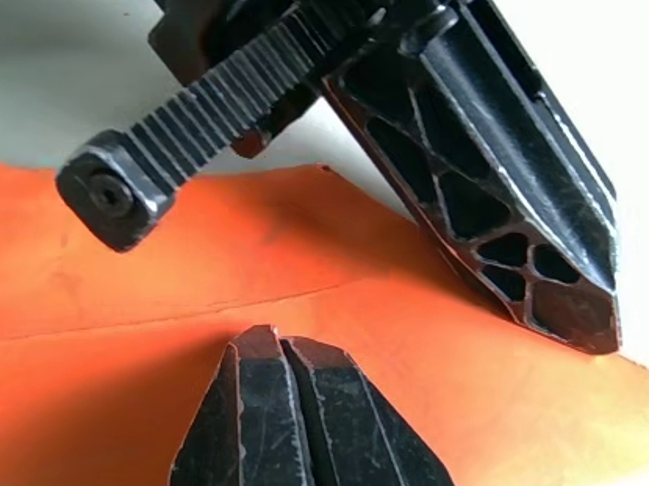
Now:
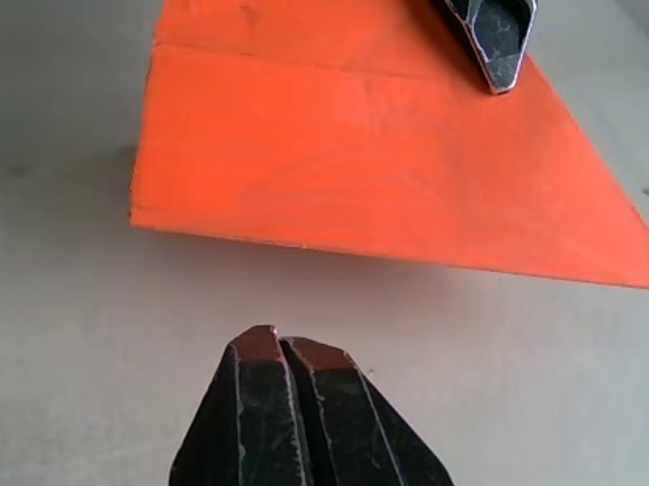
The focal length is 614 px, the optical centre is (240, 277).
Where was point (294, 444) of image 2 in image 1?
on the gripper
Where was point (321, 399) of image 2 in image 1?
on the gripper
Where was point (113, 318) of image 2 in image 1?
out of view
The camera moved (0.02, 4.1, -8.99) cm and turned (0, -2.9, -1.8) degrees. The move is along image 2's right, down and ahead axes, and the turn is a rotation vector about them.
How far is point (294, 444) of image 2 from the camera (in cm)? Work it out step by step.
Same point in image 1: it moves with the camera, so can't triangulate
Estimated depth: about 6.6 cm
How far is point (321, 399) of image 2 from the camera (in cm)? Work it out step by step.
Same point in image 1: it moves with the camera, so can't triangulate
Estimated depth: about 7.2 cm
